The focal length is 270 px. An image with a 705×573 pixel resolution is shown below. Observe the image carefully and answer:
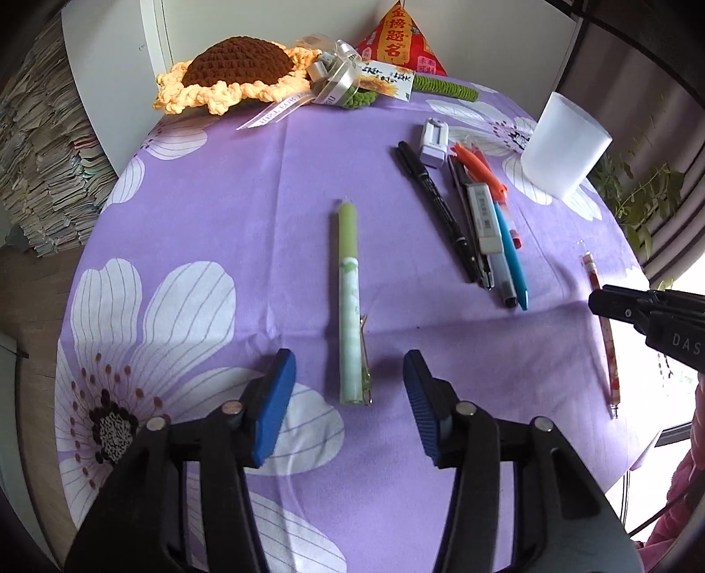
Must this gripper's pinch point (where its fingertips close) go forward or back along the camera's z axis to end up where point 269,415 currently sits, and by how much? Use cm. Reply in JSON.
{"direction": "back", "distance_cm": 5.2}

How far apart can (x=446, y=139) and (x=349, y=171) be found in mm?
100

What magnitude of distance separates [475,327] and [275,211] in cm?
14.3

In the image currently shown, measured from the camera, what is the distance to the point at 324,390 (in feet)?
0.393

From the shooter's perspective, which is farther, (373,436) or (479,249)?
(479,249)

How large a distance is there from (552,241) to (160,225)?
0.312 meters

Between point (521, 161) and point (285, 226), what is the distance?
0.844ft

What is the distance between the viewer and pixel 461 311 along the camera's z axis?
0.475 ft

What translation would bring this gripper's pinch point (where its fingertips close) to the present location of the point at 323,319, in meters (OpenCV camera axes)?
(-0.015, -0.019, 0.006)

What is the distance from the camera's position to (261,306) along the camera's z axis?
13.6cm

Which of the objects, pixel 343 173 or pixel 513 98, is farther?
pixel 513 98

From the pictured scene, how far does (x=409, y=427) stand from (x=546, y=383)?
9.2 cm

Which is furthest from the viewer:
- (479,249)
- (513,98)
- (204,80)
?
(513,98)

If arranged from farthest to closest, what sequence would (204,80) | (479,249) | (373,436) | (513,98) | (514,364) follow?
(513,98), (204,80), (479,249), (514,364), (373,436)

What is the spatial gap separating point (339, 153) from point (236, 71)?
15.1 centimetres

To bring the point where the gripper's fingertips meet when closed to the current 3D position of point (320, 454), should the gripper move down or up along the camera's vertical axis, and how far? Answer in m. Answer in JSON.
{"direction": "down", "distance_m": 0.041}

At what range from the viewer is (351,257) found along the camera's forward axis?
0.486 feet

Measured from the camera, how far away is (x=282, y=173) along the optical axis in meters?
0.188

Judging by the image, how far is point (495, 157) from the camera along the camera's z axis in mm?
231

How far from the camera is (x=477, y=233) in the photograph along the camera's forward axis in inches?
6.29

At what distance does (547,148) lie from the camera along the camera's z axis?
0.185 meters

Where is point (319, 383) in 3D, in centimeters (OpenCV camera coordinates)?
(-1.6, 4.5, 12.1)

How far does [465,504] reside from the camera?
0.136 ft

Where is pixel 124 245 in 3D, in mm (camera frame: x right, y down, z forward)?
(-174, -32, 148)

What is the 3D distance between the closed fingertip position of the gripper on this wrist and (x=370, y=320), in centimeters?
2.2

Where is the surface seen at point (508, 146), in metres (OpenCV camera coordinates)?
(0.183, -0.167, 0.250)

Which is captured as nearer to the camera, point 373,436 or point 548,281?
point 373,436
